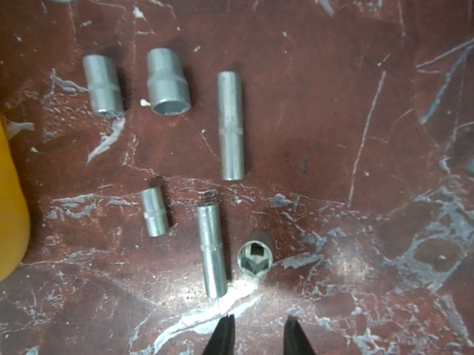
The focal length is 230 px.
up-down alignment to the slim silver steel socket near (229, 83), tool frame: Up by 8.6 cm.
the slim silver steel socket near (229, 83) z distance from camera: 10.4 cm.
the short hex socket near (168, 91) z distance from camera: 10.2 cm.
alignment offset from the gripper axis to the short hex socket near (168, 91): Left by 4.1 cm and up by 8.3 cm.
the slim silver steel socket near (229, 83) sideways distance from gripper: Left by 1.4 cm.
